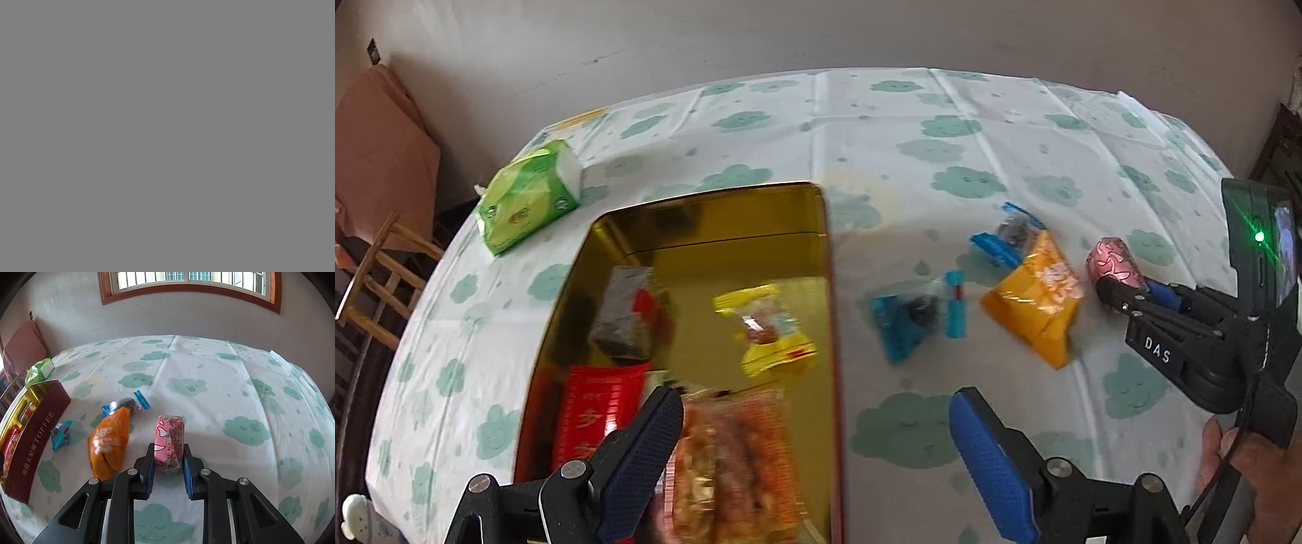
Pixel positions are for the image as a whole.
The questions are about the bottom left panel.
Along whichever side is longest, how long is the pink snack packet located at x=168, y=440 in inches? No need to be exact. Digits only. 2
Would the pink snack packet located at x=168, y=440 go between two walls 0.5 in apart? No
For my depth test, please say which of the cloud-print tablecloth located at x=230, y=389 and the pink snack packet located at x=168, y=440 is the farther object. cloud-print tablecloth
